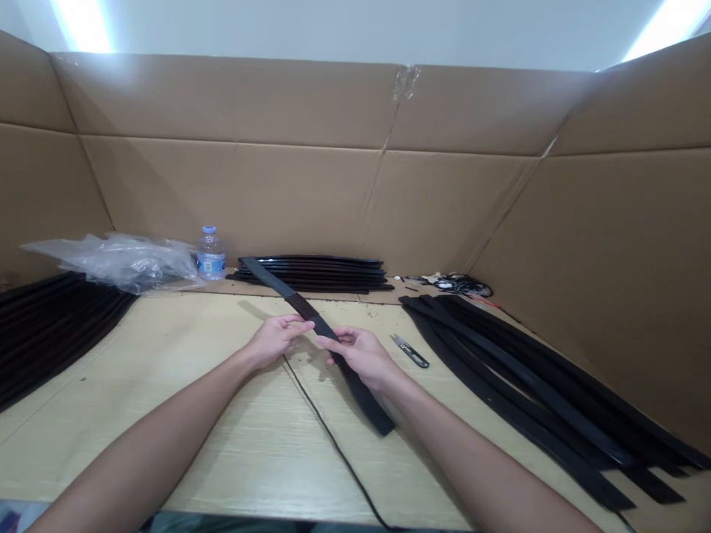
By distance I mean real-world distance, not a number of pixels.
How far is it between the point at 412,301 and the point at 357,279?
155mm

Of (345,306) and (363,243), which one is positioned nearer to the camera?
(345,306)

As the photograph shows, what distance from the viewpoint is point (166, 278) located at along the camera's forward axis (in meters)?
0.485

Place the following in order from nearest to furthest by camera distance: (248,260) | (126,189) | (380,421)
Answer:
1. (380,421)
2. (248,260)
3. (126,189)

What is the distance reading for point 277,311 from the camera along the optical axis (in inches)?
20.30

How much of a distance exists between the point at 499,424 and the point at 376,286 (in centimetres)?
41.5

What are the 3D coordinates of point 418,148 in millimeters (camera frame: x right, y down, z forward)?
(134, -354, 589)

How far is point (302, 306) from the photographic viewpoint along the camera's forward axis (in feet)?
1.297

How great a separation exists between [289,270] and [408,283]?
0.373 m

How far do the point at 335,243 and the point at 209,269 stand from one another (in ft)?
1.220

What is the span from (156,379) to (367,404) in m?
0.315

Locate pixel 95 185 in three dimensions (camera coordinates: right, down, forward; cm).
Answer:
(-67.3, -28.7, 45.6)

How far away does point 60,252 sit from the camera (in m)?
0.355

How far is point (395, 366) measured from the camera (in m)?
0.329

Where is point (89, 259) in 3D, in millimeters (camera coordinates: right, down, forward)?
(-565, -21, 373)

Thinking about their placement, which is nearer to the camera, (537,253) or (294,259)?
(294,259)

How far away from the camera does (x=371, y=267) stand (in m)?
0.710

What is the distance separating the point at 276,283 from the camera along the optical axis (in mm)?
394

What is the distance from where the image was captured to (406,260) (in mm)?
784

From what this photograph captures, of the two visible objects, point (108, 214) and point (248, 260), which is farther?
point (108, 214)

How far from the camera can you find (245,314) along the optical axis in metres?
0.480

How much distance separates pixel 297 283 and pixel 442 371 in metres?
0.375

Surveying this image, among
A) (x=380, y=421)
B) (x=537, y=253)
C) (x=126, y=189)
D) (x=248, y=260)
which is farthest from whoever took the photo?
(x=537, y=253)
